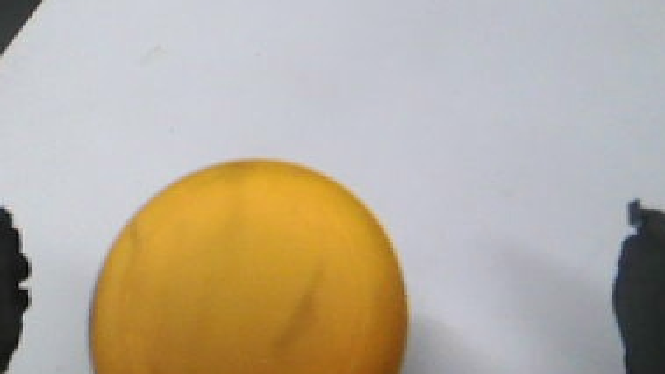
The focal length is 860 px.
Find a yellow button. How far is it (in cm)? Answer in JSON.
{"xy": [250, 315], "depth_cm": 10.1}
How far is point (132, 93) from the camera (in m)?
0.199
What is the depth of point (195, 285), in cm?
10.3
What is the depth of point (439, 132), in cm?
19.0
